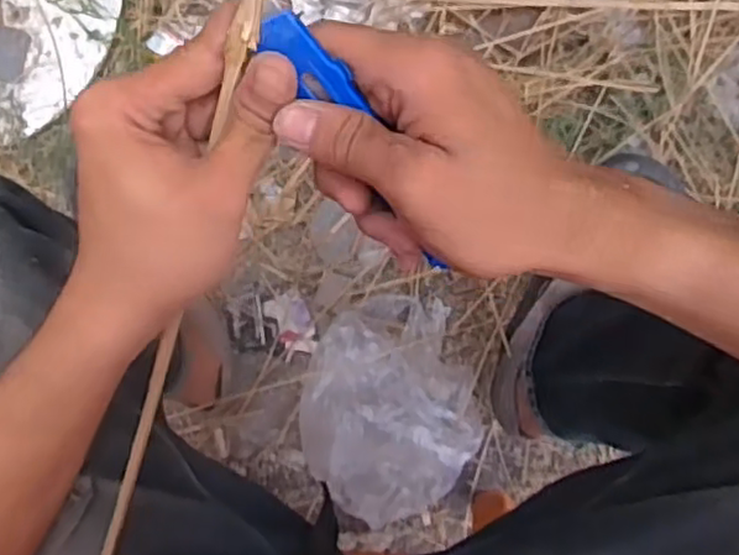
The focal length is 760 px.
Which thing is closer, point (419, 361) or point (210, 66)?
point (210, 66)

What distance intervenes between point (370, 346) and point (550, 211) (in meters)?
0.533

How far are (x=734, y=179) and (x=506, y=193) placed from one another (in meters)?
0.625

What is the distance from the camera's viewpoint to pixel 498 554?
0.495m

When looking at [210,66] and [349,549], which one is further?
[349,549]

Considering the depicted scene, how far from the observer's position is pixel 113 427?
404 mm

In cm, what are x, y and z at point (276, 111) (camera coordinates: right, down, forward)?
(-3.6, -6.3, 27.8)

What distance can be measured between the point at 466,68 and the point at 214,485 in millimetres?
343

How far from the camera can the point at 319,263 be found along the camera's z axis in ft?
2.764

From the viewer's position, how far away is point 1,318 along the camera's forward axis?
35.2 cm

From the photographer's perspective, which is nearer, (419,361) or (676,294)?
(676,294)

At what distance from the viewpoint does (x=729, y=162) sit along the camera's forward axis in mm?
799

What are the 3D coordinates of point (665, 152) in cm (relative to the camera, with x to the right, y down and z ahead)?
(30.6, -13.4, 81.3)

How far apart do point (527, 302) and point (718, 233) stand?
525 millimetres

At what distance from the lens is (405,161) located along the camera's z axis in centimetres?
26.1

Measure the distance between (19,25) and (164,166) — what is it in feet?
2.138

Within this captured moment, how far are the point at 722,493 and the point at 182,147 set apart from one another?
304 millimetres

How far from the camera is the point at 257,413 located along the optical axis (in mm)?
864

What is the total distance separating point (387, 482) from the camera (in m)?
0.808

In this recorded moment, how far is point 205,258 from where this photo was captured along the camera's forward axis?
0.943ft

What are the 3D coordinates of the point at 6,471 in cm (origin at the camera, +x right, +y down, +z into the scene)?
(-15.3, 8.0, 31.2)
